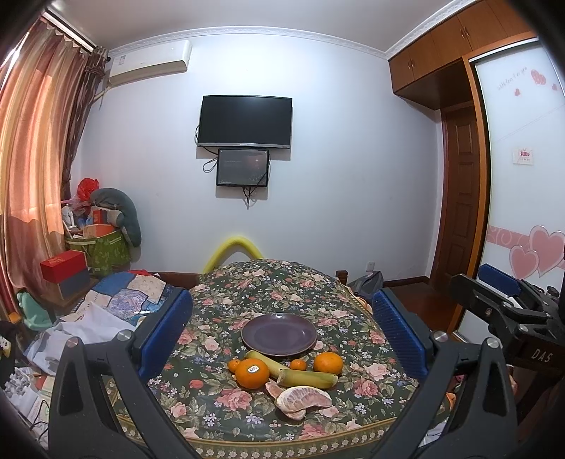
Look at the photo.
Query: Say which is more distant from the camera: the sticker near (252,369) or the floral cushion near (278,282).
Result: the floral cushion
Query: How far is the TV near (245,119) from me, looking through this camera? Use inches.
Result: 60.5 in
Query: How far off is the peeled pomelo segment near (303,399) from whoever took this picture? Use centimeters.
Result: 28.6 cm
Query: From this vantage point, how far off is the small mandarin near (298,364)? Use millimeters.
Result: 389 mm
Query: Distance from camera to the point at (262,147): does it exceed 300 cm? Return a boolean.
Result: false
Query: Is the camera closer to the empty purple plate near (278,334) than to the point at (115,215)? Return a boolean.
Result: true
